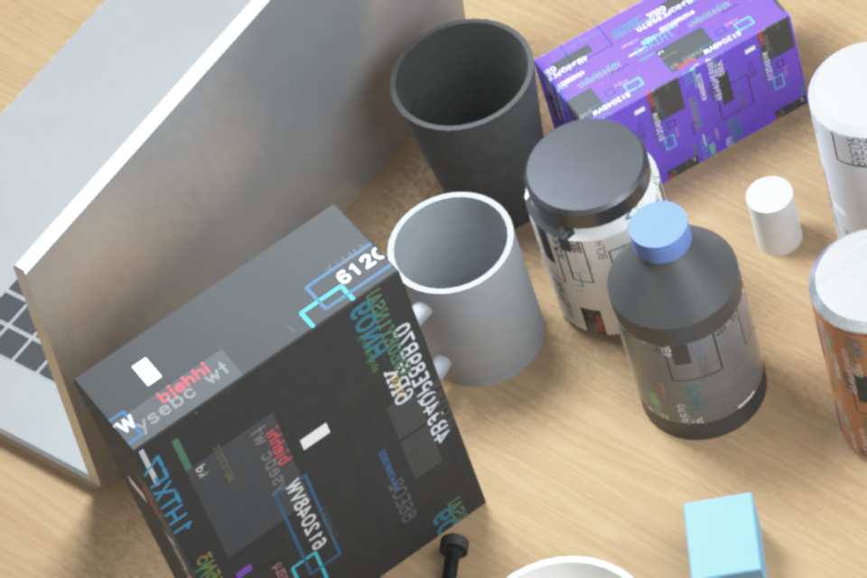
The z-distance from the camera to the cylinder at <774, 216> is 1.88 m.
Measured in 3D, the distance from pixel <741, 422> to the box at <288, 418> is 0.27 m.
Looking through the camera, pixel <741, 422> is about 1.84 m away.
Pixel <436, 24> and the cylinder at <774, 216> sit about 0.24 m from each other.
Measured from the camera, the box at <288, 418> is 1.72 m away.
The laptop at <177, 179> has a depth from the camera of 1.81 m.
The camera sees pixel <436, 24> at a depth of 1.99 m.
